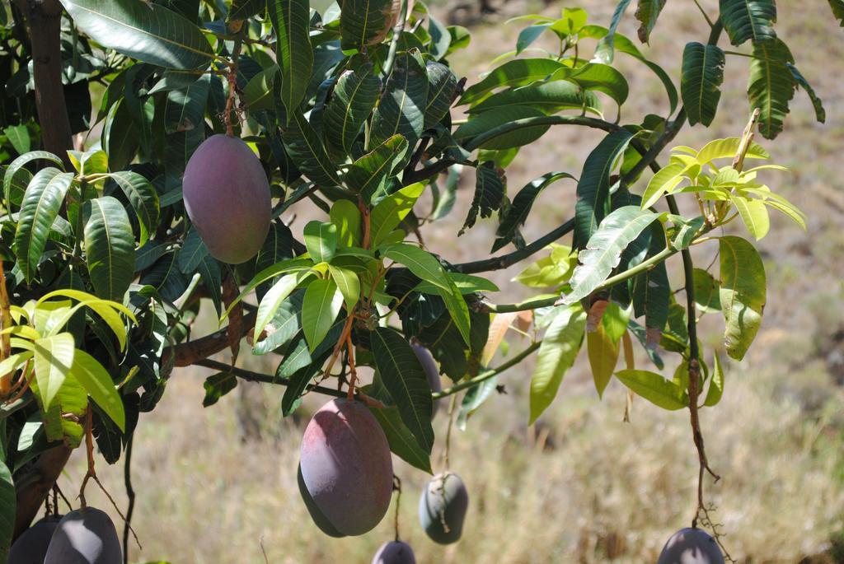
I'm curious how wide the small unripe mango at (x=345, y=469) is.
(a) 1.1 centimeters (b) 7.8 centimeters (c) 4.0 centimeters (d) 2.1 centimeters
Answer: b
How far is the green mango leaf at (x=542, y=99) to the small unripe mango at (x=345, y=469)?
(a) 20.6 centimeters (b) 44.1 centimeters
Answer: b
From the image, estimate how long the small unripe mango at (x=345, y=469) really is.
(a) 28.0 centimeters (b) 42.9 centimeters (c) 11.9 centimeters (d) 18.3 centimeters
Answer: c
